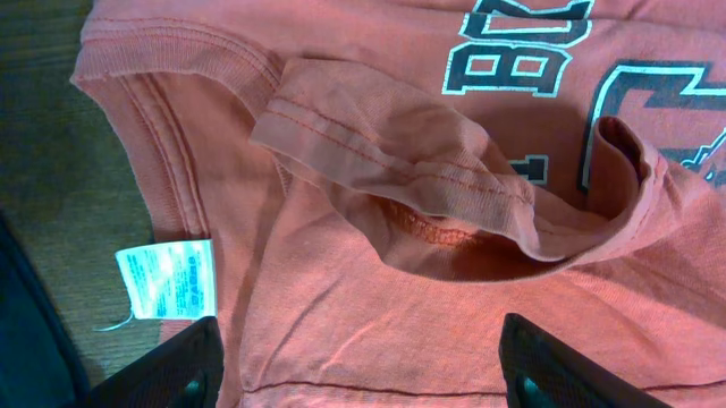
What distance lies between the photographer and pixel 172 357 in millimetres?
72

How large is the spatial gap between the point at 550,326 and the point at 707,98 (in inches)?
4.21

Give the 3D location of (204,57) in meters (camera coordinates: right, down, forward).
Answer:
(-0.064, -0.059, 0.146)

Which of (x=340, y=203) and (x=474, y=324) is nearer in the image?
(x=340, y=203)

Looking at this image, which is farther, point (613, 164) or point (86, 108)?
point (86, 108)

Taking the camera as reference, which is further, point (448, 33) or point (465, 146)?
point (448, 33)

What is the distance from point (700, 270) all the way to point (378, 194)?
5.25 inches

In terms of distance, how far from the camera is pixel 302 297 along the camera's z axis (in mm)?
153

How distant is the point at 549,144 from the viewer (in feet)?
0.48

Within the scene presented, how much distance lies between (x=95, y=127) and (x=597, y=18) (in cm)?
20.6

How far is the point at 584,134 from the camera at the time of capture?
144mm

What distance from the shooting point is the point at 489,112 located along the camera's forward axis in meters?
0.15

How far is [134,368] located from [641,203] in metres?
0.14

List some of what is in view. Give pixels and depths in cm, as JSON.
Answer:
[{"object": "sleeve", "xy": [386, 147], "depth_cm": 12.1}]

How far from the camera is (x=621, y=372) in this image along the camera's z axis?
150 mm

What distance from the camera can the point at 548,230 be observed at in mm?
111

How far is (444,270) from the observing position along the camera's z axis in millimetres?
113

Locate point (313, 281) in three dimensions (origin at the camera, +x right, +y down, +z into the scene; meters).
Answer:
(-0.021, 0.032, 0.152)
